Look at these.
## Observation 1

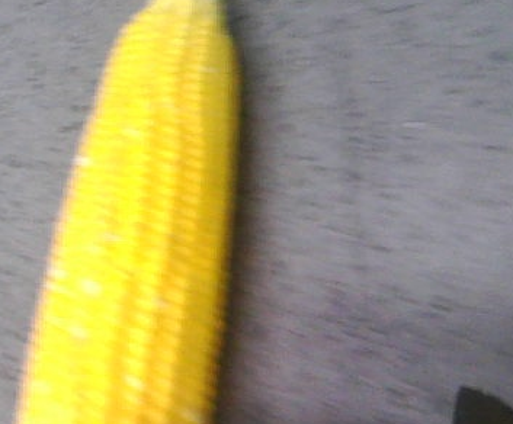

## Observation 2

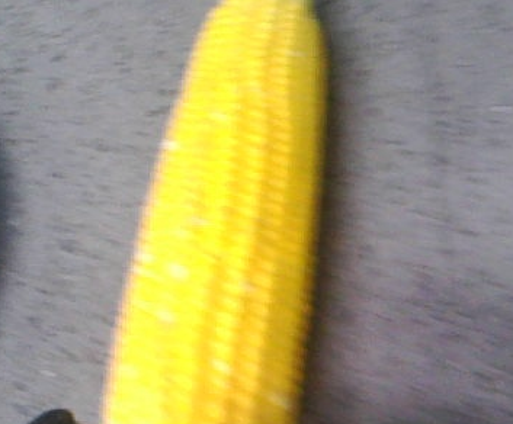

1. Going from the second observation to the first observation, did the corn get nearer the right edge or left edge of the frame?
left edge
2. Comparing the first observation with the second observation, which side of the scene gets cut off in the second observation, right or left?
right
